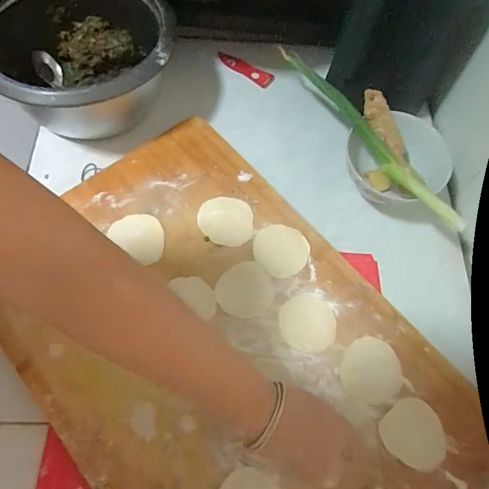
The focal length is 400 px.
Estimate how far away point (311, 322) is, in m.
0.47
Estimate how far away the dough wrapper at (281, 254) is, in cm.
50.1
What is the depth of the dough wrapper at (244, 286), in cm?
48.0
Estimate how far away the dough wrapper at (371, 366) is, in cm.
45.2
